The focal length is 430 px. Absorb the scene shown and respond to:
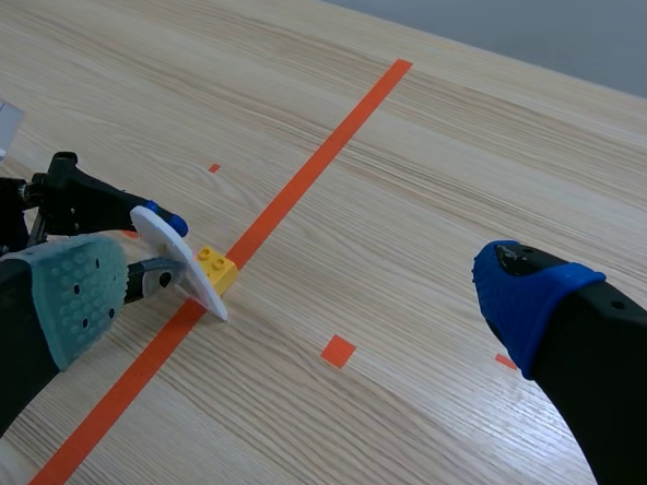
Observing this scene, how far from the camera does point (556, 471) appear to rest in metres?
0.261

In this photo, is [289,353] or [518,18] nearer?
[289,353]

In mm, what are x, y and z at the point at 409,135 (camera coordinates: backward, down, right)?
(-421, -106, 85)

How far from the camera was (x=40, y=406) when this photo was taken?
1.007 feet

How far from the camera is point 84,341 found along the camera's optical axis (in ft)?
0.318

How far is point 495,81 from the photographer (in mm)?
456

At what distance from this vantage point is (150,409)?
0.986ft

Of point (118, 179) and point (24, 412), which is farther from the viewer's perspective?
point (118, 179)

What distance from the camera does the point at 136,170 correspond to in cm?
42.1

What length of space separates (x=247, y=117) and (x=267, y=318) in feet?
0.744

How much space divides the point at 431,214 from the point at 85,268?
0.313 meters

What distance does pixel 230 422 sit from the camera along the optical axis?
0.293 metres

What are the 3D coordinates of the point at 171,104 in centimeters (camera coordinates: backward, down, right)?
(-47.0, -15.1, -16.6)

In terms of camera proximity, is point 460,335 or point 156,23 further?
point 156,23

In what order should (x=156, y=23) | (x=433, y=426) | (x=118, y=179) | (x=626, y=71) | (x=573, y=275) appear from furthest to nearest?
(x=626, y=71)
(x=156, y=23)
(x=118, y=179)
(x=433, y=426)
(x=573, y=275)

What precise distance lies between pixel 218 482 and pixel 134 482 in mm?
54

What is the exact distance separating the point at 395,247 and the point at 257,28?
1.162ft

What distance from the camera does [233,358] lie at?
31.5cm

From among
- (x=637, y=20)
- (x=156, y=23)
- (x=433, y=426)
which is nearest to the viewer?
(x=433, y=426)

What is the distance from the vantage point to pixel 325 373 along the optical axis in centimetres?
30.5

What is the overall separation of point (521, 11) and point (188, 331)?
3.528 ft

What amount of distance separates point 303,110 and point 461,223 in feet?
0.671

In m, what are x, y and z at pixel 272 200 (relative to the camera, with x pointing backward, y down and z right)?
(-0.390, -0.038, -0.046)
